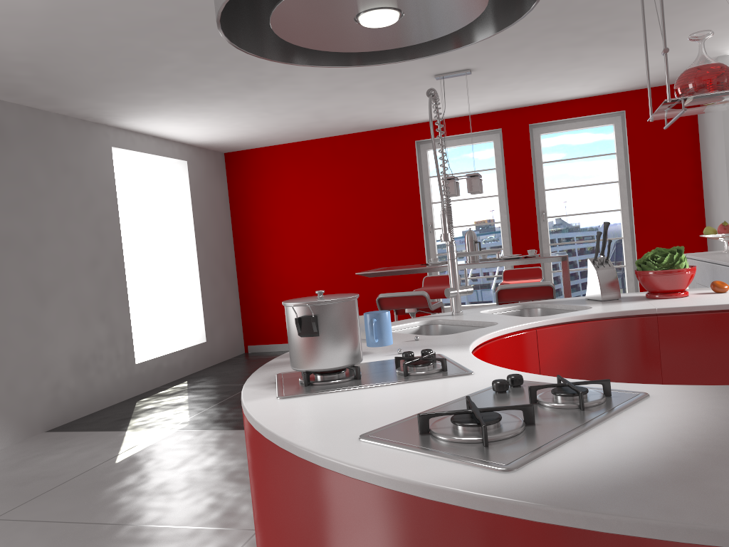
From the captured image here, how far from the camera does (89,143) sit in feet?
18.8

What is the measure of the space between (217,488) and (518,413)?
8.73ft

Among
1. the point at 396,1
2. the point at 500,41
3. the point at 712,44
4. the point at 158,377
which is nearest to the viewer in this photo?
the point at 396,1

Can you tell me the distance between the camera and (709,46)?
528 cm

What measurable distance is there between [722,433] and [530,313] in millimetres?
1911

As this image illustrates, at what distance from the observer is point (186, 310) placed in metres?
7.41

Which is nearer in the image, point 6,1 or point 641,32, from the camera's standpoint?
point 6,1

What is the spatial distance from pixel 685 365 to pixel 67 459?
12.4ft

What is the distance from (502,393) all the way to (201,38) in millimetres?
3460

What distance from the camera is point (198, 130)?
261 inches

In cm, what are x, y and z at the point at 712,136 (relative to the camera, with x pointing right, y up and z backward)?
(334, 131, -606)

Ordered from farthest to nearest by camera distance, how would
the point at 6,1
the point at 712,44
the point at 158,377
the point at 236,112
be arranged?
1. the point at 158,377
2. the point at 236,112
3. the point at 712,44
4. the point at 6,1

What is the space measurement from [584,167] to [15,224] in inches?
222

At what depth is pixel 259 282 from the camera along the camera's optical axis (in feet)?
26.6

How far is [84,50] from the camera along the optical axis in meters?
3.97

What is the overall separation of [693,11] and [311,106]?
10.7 ft

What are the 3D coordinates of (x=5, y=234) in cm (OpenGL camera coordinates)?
(-272, 29, -478)

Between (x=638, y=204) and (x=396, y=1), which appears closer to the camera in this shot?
(x=396, y=1)

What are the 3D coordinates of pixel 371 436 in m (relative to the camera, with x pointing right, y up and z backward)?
(0.01, -0.27, -1.04)

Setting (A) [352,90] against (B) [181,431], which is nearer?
(B) [181,431]

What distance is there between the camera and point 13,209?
4.88 metres

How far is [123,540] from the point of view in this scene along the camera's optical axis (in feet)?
9.28

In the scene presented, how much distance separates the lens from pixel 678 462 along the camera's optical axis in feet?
2.66
